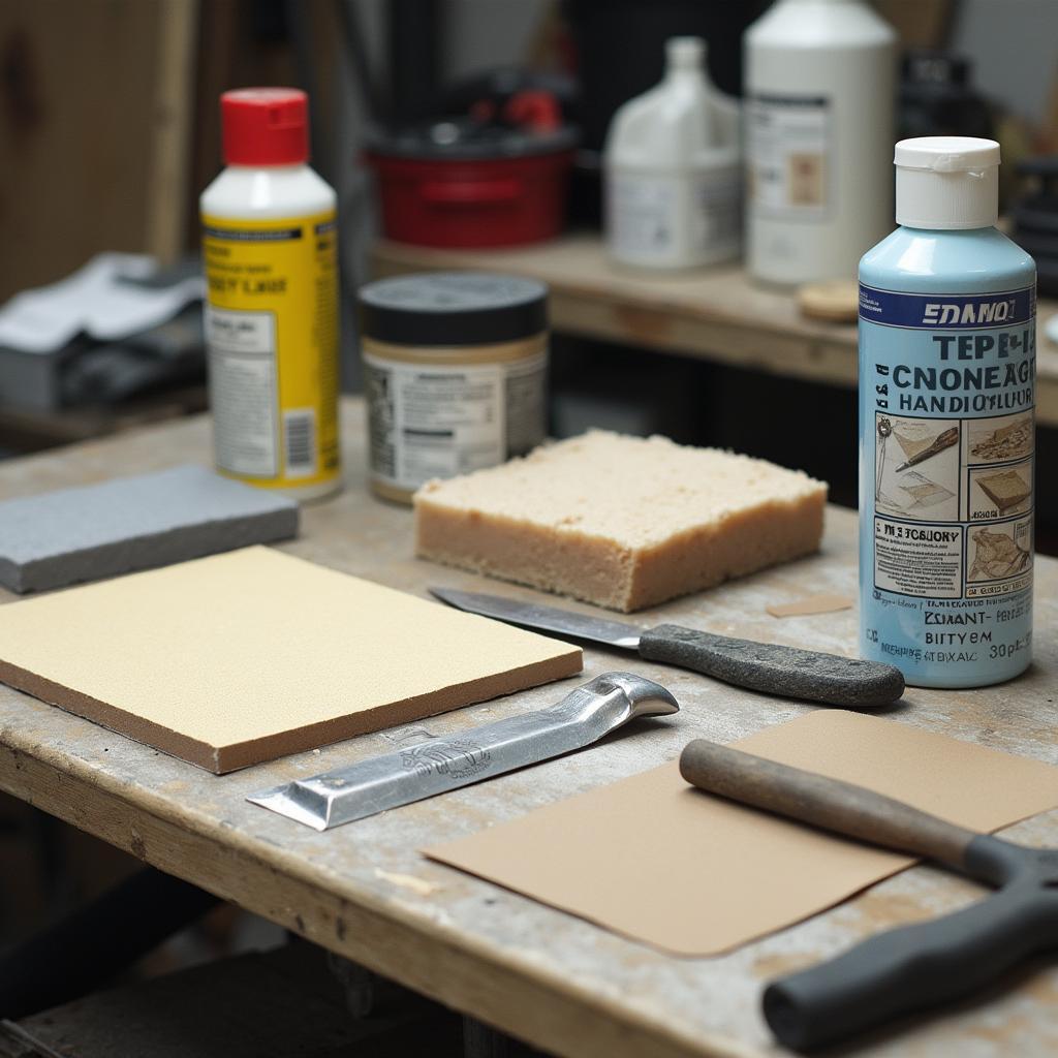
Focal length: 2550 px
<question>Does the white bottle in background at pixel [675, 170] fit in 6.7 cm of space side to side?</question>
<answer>No</answer>
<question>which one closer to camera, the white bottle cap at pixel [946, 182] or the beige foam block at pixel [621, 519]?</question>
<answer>The white bottle cap</answer>
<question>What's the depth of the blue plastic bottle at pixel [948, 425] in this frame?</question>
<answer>96.3 cm</answer>
